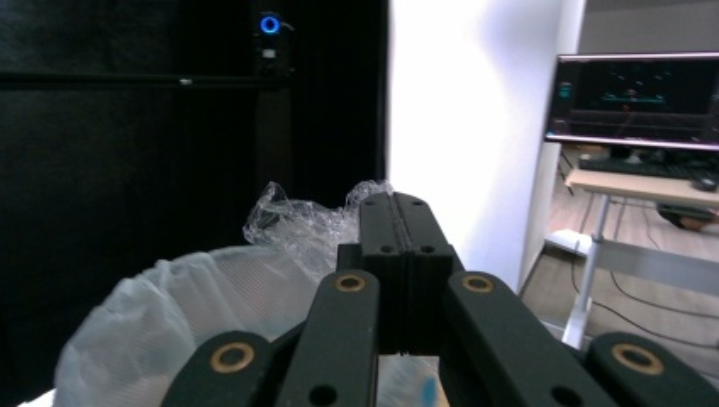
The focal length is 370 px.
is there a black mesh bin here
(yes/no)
no

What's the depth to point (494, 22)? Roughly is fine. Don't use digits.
one hundred forty-eight centimetres

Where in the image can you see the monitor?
(636, 102)

